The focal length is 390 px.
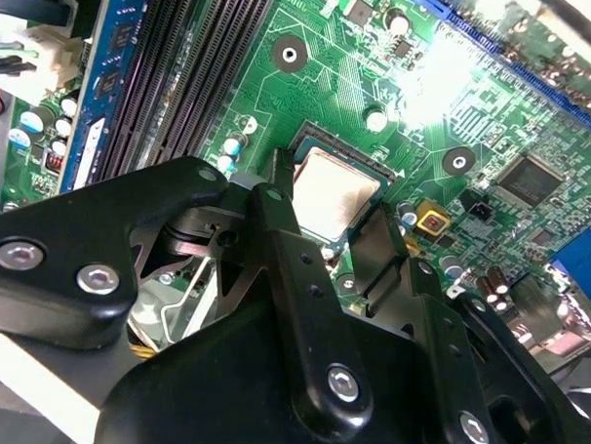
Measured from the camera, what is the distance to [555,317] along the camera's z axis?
154 millimetres

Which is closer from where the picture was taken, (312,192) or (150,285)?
(312,192)

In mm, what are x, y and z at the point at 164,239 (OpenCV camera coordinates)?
(-35, 5, 104)

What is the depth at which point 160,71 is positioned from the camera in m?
0.13

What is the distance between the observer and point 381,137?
0.14 m

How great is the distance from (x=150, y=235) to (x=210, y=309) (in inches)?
3.40

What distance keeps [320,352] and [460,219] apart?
4.65 inches

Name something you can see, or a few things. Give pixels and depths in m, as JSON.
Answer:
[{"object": "cpu", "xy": [334, 191], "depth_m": 0.149}]

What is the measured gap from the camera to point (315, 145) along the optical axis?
143 mm

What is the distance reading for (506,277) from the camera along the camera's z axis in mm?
179

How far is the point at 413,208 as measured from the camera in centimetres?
15.7

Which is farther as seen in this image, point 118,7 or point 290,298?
point 118,7

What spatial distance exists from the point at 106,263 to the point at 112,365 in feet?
0.06

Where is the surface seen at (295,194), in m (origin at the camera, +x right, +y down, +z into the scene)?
(0.000, -0.011, 0.150)

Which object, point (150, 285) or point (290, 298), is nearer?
point (290, 298)

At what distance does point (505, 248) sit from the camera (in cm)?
16.9

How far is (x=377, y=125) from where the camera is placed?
0.14 m

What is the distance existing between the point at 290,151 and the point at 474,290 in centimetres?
11.2
